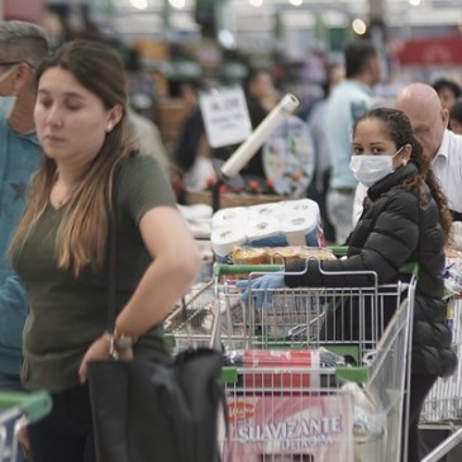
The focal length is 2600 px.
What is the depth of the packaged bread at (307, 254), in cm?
888.8
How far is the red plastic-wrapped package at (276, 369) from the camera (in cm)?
725.6
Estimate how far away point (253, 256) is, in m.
9.017
